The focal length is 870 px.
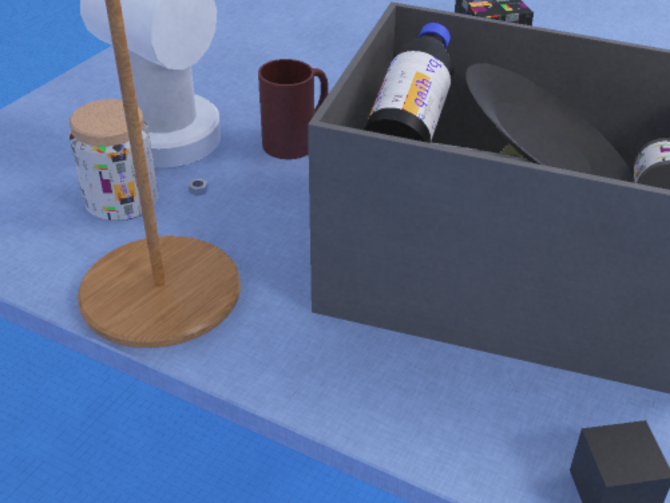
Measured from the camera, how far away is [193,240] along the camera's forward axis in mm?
944

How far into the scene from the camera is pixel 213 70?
1253mm

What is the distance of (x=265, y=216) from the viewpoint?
3.279ft

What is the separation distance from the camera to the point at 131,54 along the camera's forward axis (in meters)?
1.002

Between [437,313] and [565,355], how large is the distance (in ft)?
0.414

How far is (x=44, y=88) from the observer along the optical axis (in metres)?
1.206

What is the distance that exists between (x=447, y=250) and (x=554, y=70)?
0.266 metres

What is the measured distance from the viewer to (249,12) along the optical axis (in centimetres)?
139.7

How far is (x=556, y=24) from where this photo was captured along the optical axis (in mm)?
1390

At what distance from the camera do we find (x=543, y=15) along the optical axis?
1416mm

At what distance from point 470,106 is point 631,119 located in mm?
177

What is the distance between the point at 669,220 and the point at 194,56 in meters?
0.575

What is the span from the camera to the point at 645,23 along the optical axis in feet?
4.599

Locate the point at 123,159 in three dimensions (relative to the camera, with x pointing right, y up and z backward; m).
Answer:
(-0.219, 0.096, -0.937)

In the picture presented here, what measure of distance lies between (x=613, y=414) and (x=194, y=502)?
0.894 metres

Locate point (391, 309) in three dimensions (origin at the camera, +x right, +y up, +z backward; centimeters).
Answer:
(5.4, -5.6, -84.3)

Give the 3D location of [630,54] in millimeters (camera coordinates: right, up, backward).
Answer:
(301, 202, -865)
